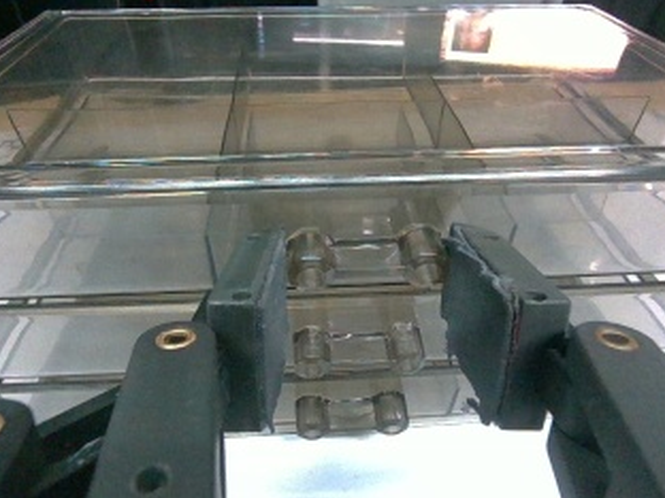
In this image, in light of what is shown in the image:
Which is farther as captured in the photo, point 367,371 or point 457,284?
point 367,371

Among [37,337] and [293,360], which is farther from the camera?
[293,360]

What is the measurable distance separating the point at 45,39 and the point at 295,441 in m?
0.17

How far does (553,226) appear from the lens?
96 mm

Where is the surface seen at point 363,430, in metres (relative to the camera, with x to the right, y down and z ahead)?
(0.010, 0.059, 0.151)

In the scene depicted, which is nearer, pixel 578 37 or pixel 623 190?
pixel 623 190

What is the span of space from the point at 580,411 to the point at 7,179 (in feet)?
0.33

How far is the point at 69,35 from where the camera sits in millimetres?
178

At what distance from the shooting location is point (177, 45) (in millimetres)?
185

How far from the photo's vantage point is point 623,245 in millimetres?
100

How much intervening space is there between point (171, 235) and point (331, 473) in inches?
4.15

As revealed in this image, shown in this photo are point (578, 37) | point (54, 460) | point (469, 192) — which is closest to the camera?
point (54, 460)

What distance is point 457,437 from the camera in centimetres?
16.3

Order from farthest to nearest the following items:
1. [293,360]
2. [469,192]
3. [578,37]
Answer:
[578,37], [293,360], [469,192]

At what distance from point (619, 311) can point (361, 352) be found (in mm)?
65

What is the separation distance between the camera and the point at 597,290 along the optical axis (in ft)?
0.35

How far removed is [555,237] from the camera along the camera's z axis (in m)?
0.10

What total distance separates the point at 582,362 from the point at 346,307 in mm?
51

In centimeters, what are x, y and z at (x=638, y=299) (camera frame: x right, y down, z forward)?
(7.4, 1.2, 11.2)

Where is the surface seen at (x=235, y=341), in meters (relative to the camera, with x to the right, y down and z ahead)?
(-0.015, 0.015, 0.073)

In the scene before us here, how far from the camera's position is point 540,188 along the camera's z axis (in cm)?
8.8

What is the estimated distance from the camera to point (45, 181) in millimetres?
81
